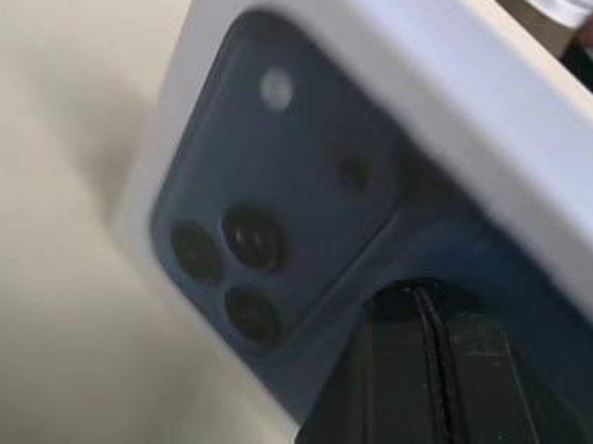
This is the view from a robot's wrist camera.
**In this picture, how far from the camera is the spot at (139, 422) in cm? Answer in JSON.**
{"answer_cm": 11.2}

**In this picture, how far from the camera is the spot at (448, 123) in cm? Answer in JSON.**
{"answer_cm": 8.4}

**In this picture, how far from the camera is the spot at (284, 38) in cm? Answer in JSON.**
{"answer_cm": 9.5}

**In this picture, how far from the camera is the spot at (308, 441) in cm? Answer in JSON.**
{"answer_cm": 6.5}

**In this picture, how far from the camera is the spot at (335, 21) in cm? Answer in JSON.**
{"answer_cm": 8.9}

